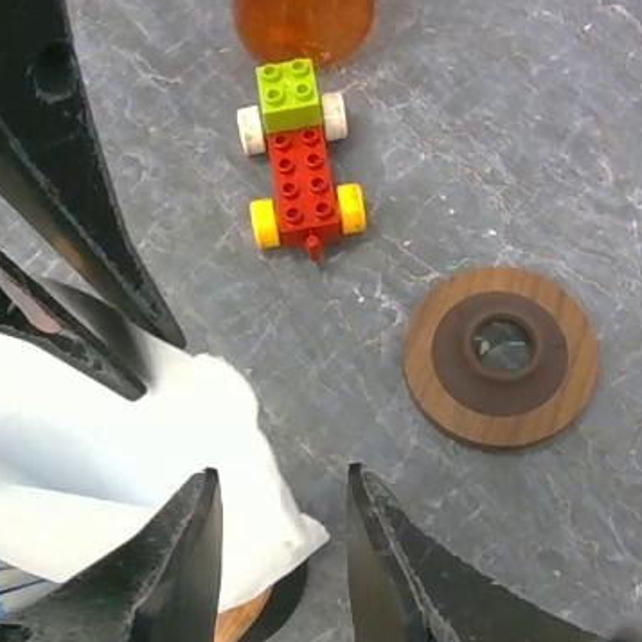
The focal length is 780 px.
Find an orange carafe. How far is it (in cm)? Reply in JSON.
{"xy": [303, 6], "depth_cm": 45.4}
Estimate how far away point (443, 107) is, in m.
0.468
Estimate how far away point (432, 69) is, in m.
0.477
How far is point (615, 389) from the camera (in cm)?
40.5
